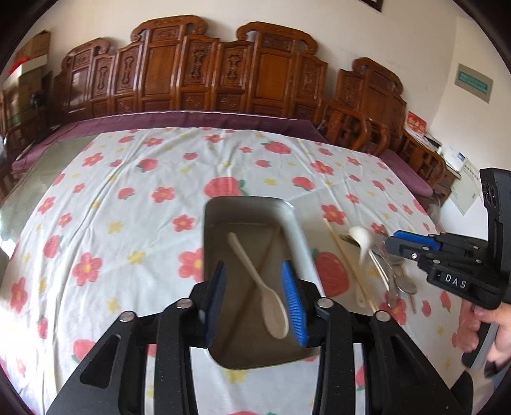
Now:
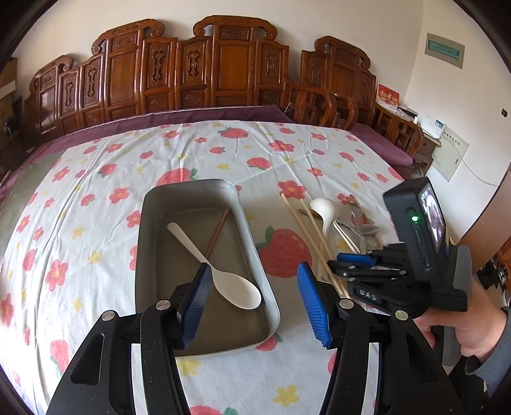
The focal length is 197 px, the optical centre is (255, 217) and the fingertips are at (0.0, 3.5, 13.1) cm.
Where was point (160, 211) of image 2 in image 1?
[213, 220]
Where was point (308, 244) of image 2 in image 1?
[348, 269]
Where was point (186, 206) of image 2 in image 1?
[239, 218]
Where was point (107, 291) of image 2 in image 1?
[151, 296]
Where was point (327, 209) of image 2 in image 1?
[365, 238]
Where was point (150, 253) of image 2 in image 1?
[204, 263]
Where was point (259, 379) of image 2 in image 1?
[299, 385]
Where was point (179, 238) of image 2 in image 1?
[235, 251]
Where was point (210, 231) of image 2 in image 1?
[262, 247]
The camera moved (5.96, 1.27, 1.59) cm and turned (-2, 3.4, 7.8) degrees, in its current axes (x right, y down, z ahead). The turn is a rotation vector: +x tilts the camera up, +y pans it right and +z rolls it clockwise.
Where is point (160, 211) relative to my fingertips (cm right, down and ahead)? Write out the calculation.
In image 1: (213, 220)
Lens distortion: too large to triangulate
Estimated depth ≈ 25.9 cm
Right of the camera ≈ -13.5 cm
Down from the camera ≈ -0.8 cm
Offset = (right, down, depth) - fingertips = (-13.5, -0.8, 25.9) - (0.0, 3.5, 13.1) = (-13.5, -4.3, 12.8) cm
Would closing now pinch that exact spot? no
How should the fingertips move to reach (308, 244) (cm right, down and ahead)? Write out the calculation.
In image 1: (348, 269)
Lens distortion: too large to triangulate
Estimated depth ≈ 27.0 cm
Right of the camera ≈ 7.6 cm
Down from the camera ≈ 3.9 cm
Offset = (right, down, depth) - fingertips = (7.6, 3.9, 27.0) - (0.0, 3.5, 13.1) = (7.6, 0.4, 13.9) cm
Would closing now pinch that exact spot? no
